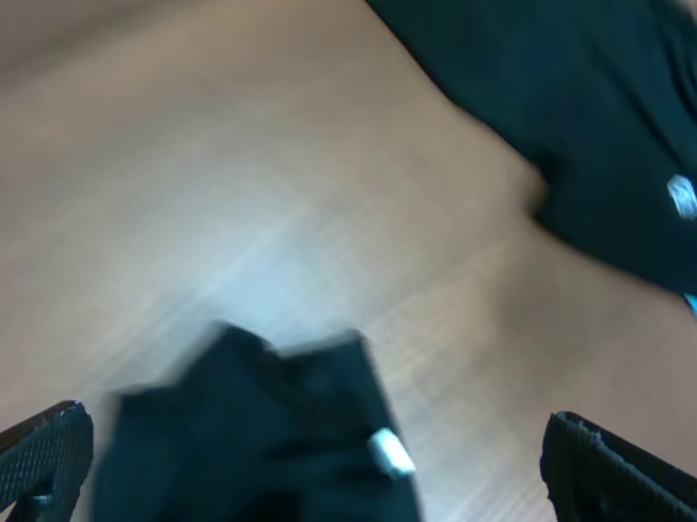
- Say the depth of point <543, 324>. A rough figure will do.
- Approx. 44 cm.
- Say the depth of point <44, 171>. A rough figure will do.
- Approx. 38 cm.
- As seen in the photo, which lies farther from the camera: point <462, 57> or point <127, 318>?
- Point <462, 57>.
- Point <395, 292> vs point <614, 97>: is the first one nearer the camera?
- Yes.
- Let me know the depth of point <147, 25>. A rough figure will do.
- Approx. 43 cm.
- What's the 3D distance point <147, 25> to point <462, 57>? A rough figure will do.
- Approx. 31 cm.
